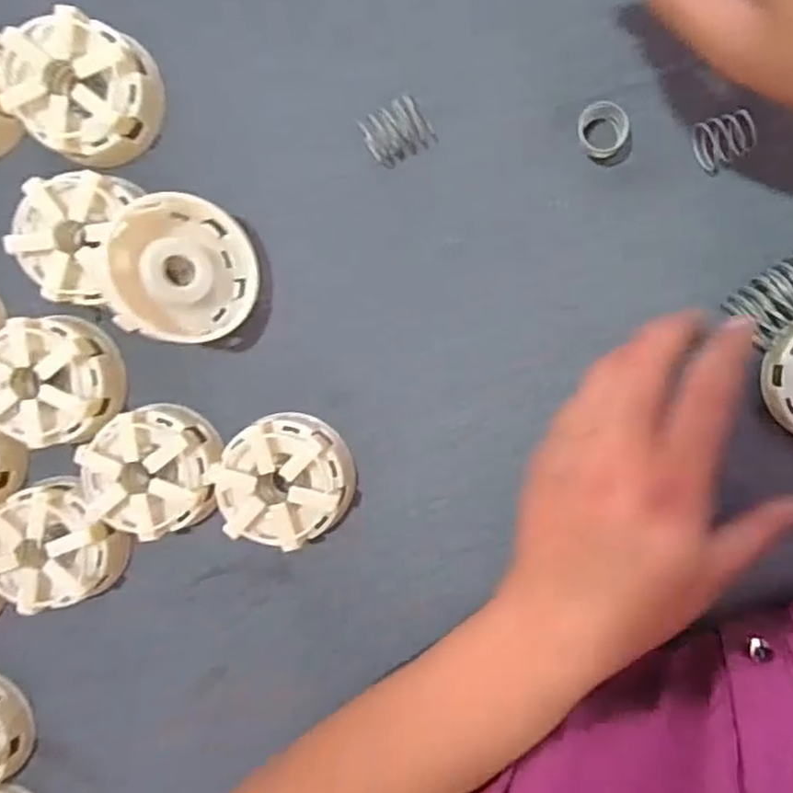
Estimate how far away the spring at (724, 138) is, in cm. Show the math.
Edges: (693, 153), (756, 127)
Real size ≈ 3.3 cm
Size in pixels = √((756 - 693)² + (153 - 127)²) = 68 px
Focal length ≈ 680 px
Depth = focal length × real size / size in pixels = 680 × 3.3 / 68 = 33.0 cm
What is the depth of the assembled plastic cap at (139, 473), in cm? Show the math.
Edges: (74, 460), (219, 460)
Real size ≈ 7.6 cm
Size in pixels = 219 - 74 = 145 px
Depth = focal length × real size / size in pixels = 680 × 7.6 / 145 = 35.6 cm
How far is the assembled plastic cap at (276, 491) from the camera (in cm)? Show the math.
Edges: (213, 482), (357, 482)
Real size ≈ 7.4 cm
Size in pixels = 357 - 213 = 144 px
Depth = focal length × real size / size in pixels = 680 × 7.4 / 144 = 34.9 cm
